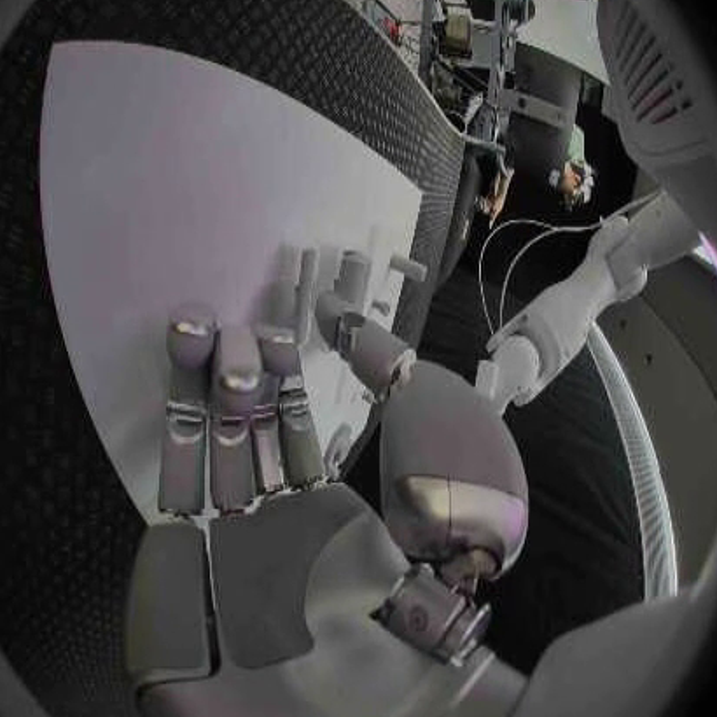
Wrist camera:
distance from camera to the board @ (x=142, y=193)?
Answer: 2.0 inches.
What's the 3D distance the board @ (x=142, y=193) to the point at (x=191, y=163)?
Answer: 0.9 inches.
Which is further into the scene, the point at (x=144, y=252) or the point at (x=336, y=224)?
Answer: The point at (x=336, y=224).
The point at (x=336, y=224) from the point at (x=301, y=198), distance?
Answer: 1.6 inches.
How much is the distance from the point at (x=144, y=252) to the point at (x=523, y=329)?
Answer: 18.7 inches.
